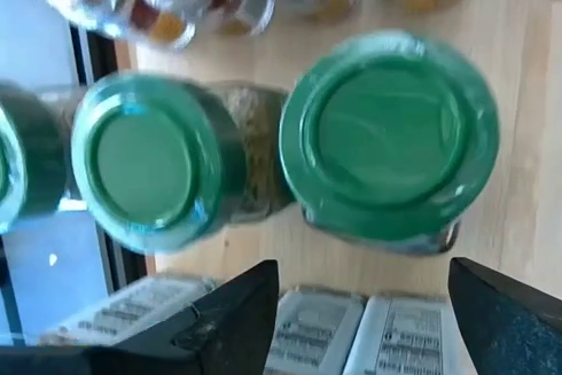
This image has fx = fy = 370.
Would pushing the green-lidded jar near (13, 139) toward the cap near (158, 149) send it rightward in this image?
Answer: yes
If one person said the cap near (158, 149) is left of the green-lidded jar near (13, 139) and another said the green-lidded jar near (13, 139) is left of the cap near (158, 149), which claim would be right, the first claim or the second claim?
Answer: the second claim
